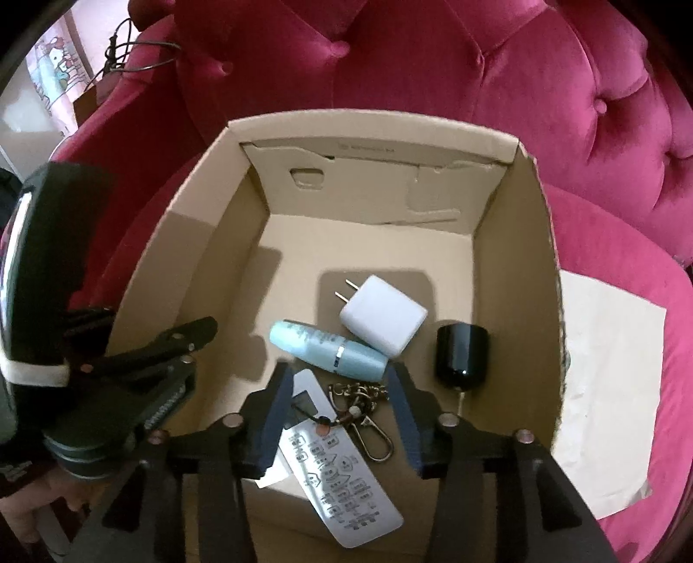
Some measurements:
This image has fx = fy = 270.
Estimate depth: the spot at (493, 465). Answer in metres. 0.060
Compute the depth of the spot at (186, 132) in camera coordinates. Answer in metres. 0.358
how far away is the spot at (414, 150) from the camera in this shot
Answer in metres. 0.161
